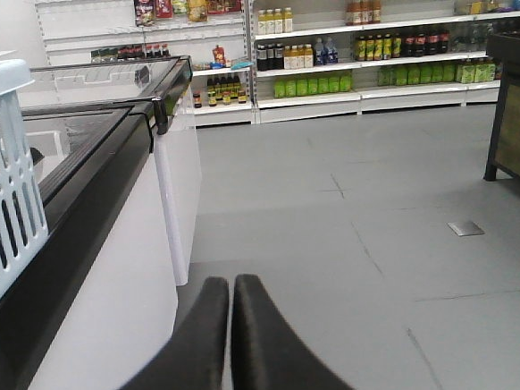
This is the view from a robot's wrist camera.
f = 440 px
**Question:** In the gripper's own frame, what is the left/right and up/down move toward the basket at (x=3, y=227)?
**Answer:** 163 mm left; 68 mm down

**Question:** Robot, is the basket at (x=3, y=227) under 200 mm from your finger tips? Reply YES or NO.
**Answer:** NO

